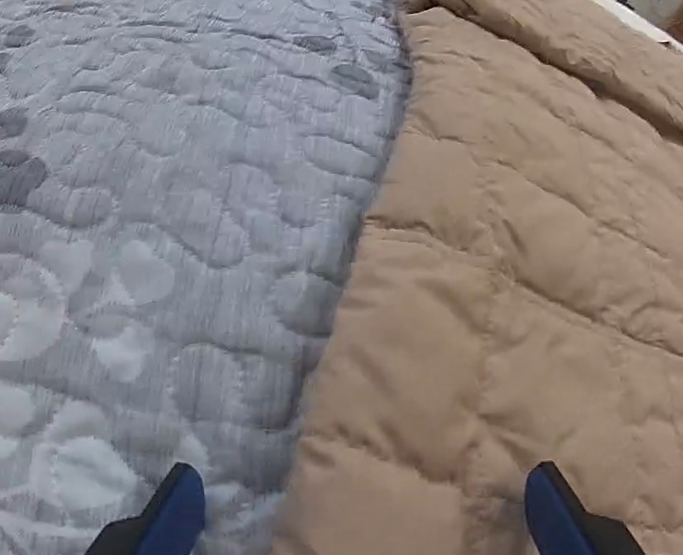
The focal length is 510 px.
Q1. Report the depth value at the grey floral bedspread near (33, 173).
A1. Around 0.14 m.

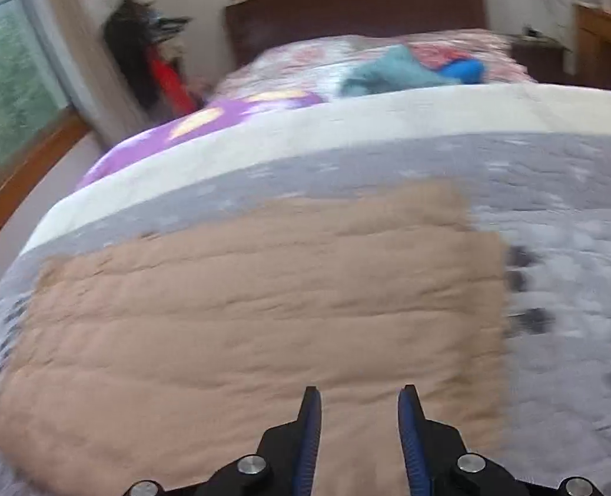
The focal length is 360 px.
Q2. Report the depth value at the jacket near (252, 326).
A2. Around 0.25 m.

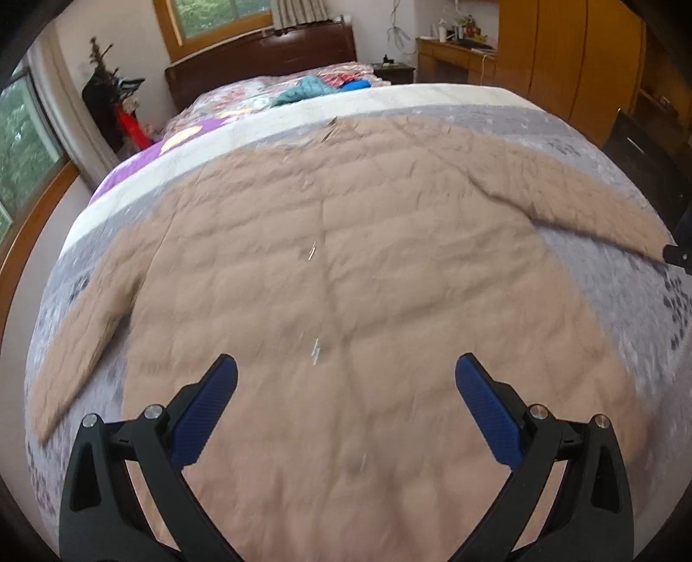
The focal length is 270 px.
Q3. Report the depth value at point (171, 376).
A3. Around 0.18 m.

